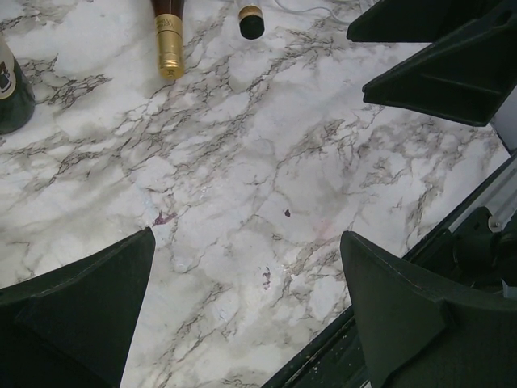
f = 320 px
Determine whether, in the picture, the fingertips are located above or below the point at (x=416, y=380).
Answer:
above
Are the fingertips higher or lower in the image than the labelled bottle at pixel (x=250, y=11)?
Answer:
lower
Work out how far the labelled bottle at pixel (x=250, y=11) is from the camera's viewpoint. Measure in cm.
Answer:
35.8cm
